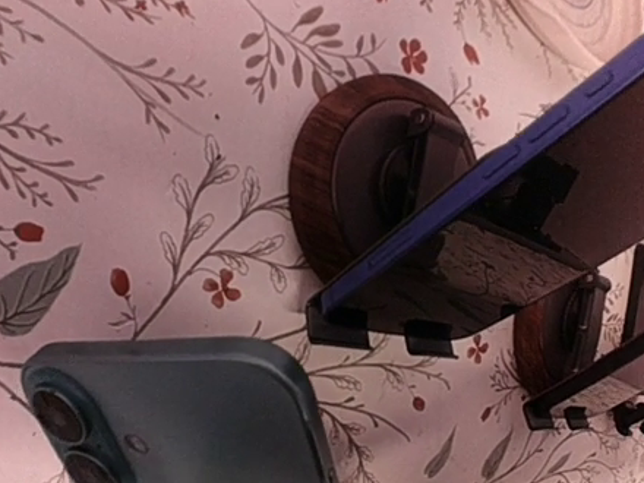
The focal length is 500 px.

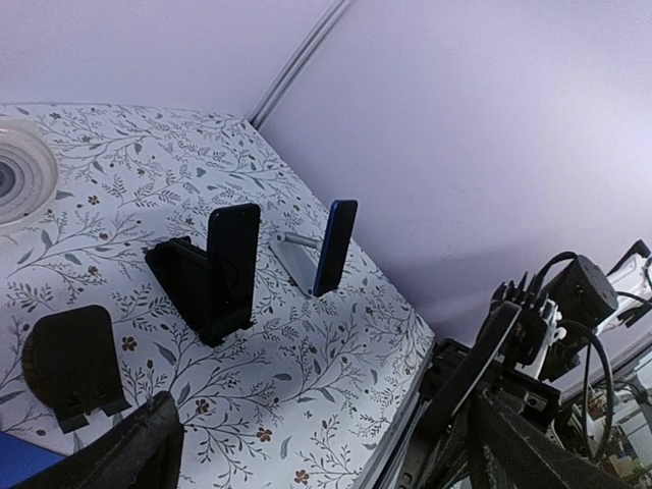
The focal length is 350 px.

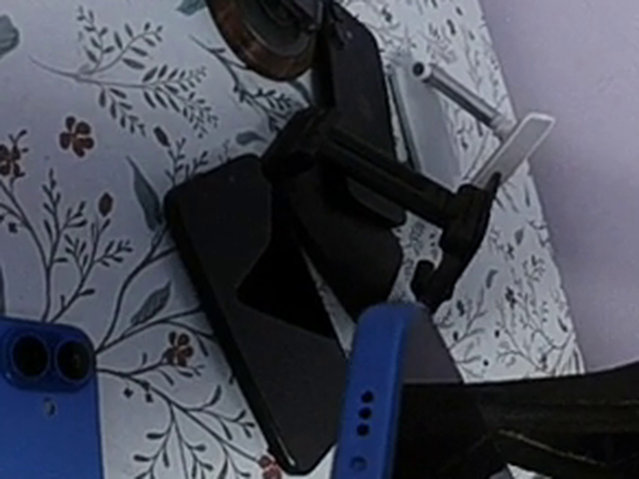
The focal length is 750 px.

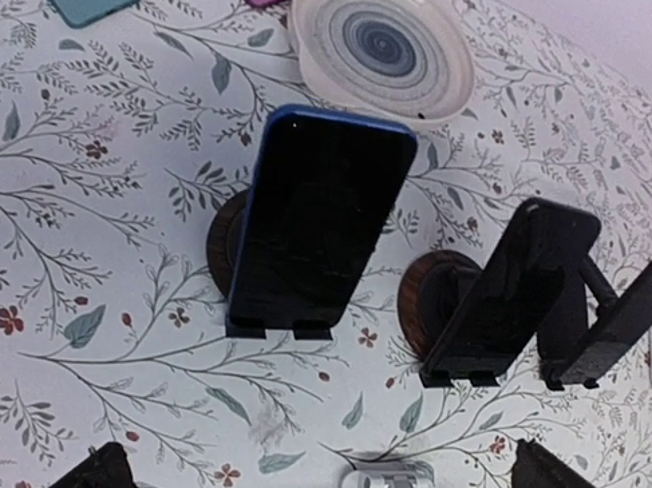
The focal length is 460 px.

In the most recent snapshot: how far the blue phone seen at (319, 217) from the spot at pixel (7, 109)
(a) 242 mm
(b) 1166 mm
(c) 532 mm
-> a
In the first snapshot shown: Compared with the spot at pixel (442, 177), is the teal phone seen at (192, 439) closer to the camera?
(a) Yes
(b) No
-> a
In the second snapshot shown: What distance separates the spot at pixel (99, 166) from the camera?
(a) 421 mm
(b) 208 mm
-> a
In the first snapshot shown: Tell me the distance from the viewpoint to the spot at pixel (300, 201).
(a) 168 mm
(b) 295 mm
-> a
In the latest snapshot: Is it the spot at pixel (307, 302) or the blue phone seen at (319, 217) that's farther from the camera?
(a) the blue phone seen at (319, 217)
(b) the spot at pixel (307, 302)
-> b
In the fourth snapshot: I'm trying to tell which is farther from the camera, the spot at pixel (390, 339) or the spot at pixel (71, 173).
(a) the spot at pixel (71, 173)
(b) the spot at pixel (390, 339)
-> b
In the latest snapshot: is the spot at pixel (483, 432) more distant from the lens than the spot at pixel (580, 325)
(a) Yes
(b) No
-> b
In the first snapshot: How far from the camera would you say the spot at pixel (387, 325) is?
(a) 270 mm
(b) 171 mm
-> b
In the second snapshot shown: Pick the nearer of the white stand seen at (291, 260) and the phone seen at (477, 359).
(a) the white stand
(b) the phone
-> b
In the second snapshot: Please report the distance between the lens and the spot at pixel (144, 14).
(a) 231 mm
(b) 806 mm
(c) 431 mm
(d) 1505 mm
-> c
